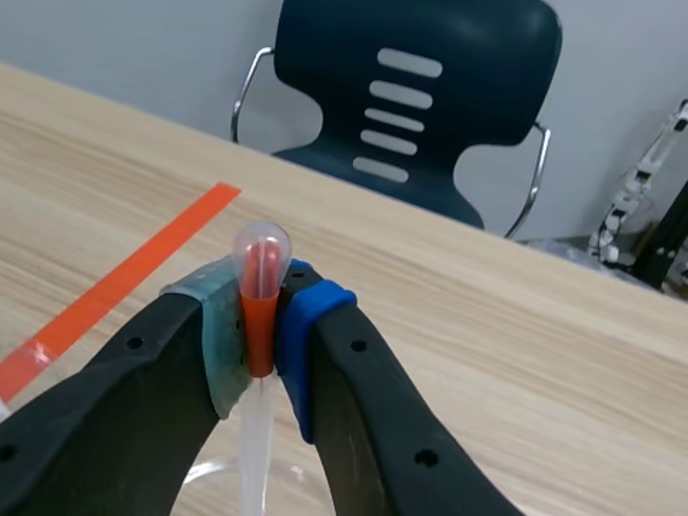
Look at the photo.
What distance separates pixel (552, 116) from pixel (311, 372)? Use cm. Roughly is fine. Tell me briefly.
A string stretched from pixel (552, 116) to pixel (311, 372) would measure 139cm.

How far away does pixel (226, 329) sit from the point where this was shot? Use cm. Roughly is fine. Tell me briefly.
The estimated depth of pixel (226, 329) from the camera is 10cm.

Give me the depth of pixel (226, 462). Use cm. Roughly is fine. Tell me briefly.
In this image, the depth of pixel (226, 462) is roughly 24cm.

If you measured from the camera, would pixel (311, 372) or pixel (7, 358) be closer? Answer in a sentence.
In this photo, of pixel (311, 372) and pixel (7, 358), the one closer to the camera is pixel (311, 372).

So how far away from us is pixel (552, 116) in this picture? Use cm. Roughly is fine. Tell me briefly.
From the viewpoint of this photo, pixel (552, 116) is 135cm away.

Could you estimate how far pixel (122, 55) is from the camera? Use cm. Roughly is fine. Tell me briefly.
The picture puts pixel (122, 55) at a depth of 99cm.

Please compute the straight-line distance between pixel (7, 358) and pixel (226, 462). Use cm. Roughly is fine. Tell me briefly.
Measured point to point, pixel (7, 358) and pixel (226, 462) are 12cm apart.

